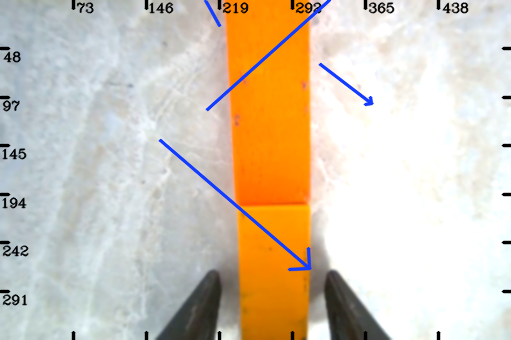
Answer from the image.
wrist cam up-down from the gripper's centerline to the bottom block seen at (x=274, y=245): up 2.4 cm
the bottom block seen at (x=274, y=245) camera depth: 8.1 cm
